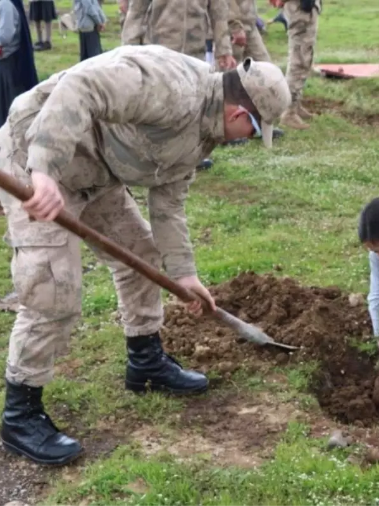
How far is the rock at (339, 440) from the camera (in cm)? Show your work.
Opposite edges: (326, 443), (349, 443)
True span ≈ 11.3 cm
Span in the image = 349 - 326 = 23 px
Focal length ≈ 830 px
Depth = focal length × true span / span in the image = 830 × 11.3 / 23 = 407.8 cm
